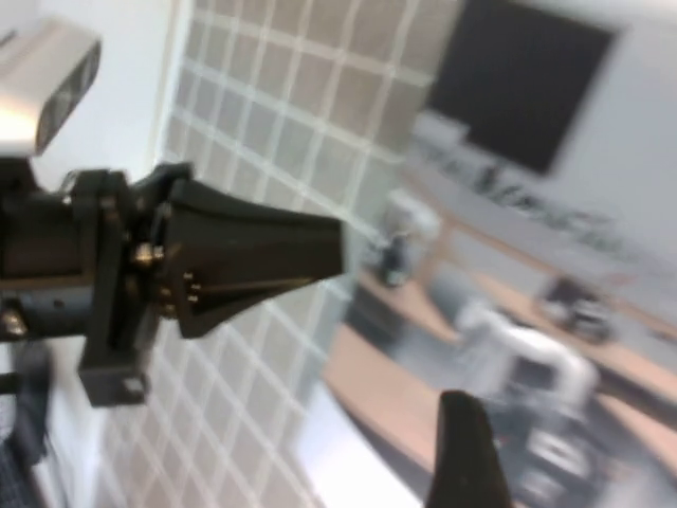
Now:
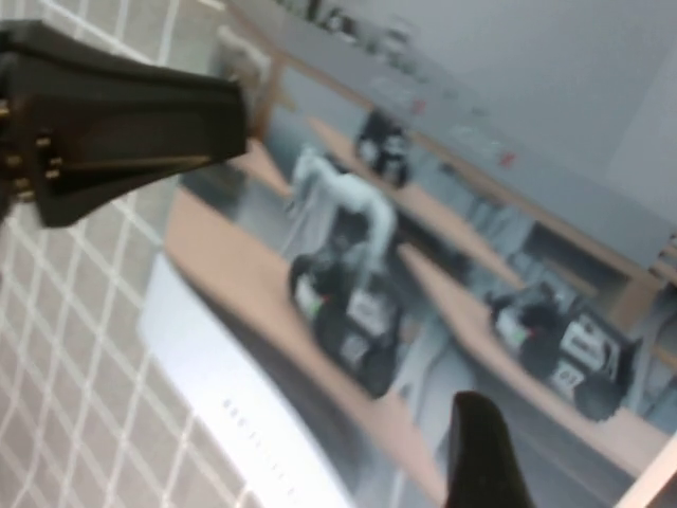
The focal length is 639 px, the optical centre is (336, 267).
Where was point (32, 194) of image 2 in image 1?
moved
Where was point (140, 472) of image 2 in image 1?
out of view
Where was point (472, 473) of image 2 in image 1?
on the gripper
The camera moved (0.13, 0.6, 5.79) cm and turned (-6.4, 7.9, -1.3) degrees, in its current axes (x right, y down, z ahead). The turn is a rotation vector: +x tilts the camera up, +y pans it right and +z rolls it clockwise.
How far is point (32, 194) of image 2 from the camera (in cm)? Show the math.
In image 1: it moved, so can't triangulate
Estimated depth ≈ 19.6 cm
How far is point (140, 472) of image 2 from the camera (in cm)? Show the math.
In image 1: out of view, so can't triangulate
Estimated depth ≈ 35.2 cm
